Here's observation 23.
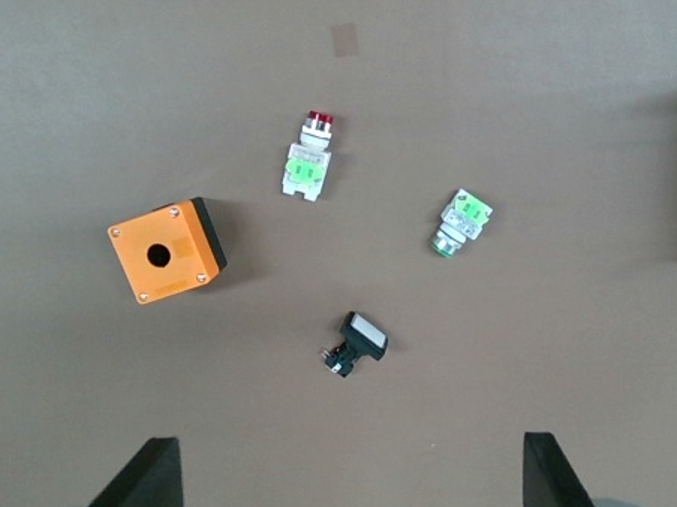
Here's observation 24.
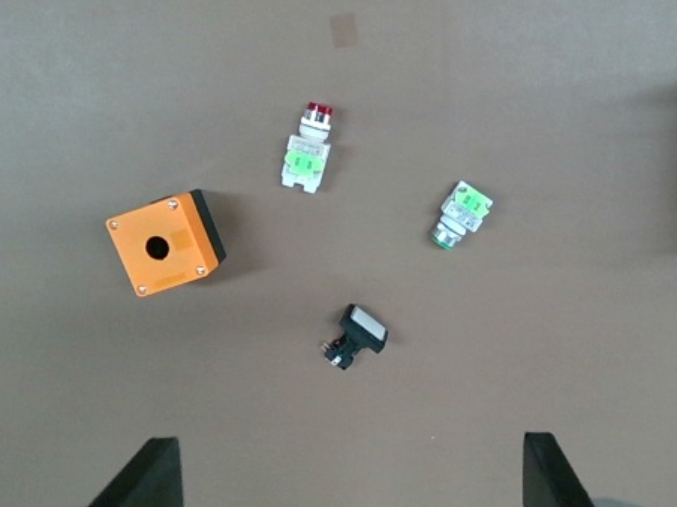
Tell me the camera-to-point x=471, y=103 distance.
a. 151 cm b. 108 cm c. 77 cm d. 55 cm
d.
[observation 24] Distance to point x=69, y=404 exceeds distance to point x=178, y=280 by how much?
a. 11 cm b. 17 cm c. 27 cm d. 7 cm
a.
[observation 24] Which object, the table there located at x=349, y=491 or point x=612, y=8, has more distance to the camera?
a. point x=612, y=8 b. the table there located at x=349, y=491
b.
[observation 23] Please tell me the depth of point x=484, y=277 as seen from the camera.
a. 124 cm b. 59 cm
b.
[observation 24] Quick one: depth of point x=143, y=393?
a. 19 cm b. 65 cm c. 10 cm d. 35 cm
b.
